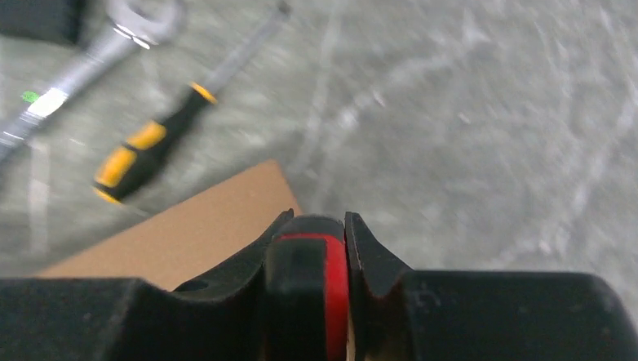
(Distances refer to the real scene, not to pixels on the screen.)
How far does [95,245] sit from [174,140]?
0.318 ft

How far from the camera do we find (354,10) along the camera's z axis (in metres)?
0.299

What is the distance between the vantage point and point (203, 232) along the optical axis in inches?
10.64

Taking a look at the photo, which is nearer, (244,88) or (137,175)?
(137,175)

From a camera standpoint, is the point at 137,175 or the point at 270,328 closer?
the point at 270,328

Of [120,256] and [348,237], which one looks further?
[120,256]

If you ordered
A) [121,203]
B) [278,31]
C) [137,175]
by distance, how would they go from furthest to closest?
[278,31]
[121,203]
[137,175]

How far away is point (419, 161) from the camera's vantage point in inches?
11.59

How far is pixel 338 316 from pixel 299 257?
0.062ft

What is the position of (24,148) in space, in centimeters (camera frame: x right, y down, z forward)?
(-21.6, -2.4, 26.7)

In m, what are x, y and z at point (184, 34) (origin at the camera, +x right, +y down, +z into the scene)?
(-0.106, -0.116, 0.284)

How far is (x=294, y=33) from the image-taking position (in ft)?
0.958

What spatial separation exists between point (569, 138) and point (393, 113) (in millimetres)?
167

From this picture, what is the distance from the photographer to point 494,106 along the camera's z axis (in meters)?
0.304

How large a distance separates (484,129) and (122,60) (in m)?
0.301

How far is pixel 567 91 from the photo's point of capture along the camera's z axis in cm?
31.3

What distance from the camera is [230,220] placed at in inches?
10.61

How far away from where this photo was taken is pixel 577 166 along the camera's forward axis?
1.011 feet

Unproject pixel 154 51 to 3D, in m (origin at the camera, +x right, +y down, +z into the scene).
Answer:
(-0.129, -0.101, 0.281)

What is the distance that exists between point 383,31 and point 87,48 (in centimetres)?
23.5

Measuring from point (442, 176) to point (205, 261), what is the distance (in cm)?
20.0

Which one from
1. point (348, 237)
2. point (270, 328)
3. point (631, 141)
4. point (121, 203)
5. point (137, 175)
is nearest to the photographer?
point (270, 328)

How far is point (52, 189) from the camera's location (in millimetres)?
267
